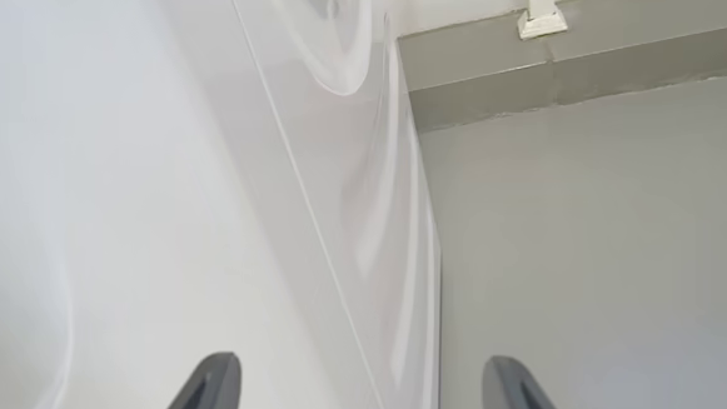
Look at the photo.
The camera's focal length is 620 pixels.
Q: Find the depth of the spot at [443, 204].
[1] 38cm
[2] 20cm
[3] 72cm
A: [3]
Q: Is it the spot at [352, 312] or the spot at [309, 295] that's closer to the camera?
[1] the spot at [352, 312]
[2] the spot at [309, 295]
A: [2]
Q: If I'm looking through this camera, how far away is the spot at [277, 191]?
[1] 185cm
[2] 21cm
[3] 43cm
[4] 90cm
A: [2]
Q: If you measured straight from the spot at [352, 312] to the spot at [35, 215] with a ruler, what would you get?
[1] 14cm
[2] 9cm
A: [1]
